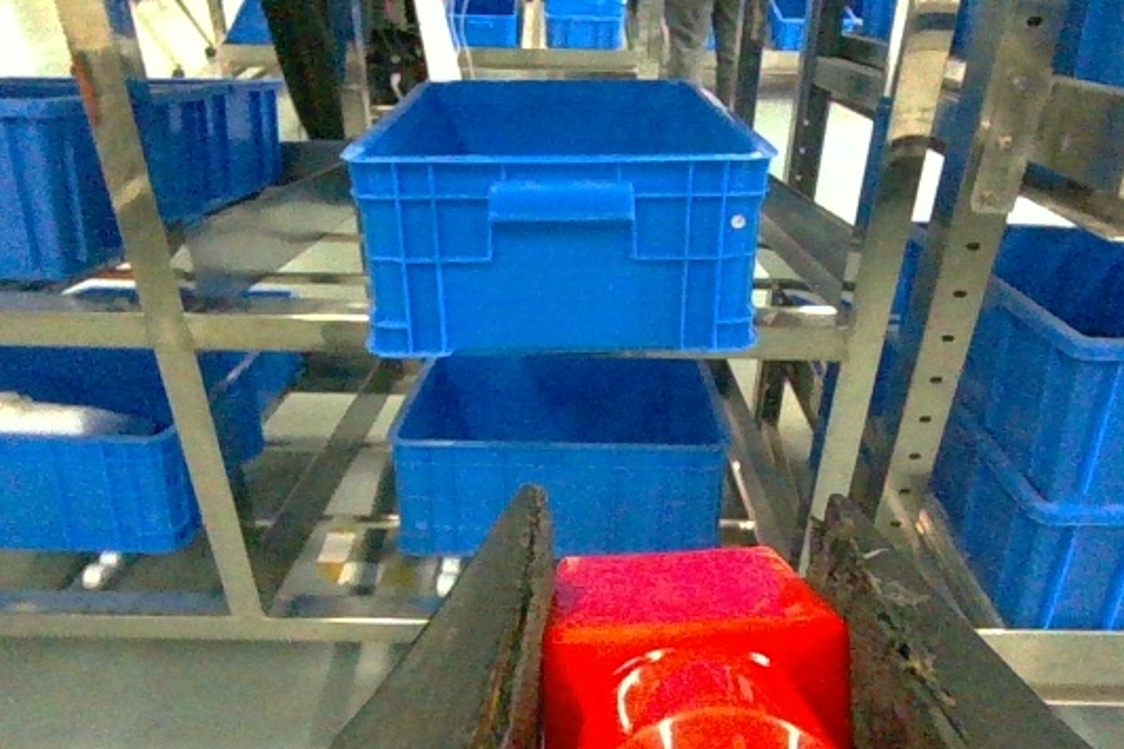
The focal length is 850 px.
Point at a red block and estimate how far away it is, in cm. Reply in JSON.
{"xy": [694, 665], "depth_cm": 8.0}
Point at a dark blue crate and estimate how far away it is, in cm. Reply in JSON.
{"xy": [1055, 564], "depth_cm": 85.3}
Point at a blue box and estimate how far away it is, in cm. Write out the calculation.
Position in the image: (633, 486)
Opposite edges: (393, 456), (726, 456)
Apparent size = 726 − 393 = 333 px
Actual size ≈ 41.0 cm
Depth = focal length × actual size ÷ apparent size = 850 × 41.0 ÷ 333 = 104.7 cm
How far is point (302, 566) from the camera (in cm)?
131.1
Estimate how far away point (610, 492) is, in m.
1.069
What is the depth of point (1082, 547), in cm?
83.8
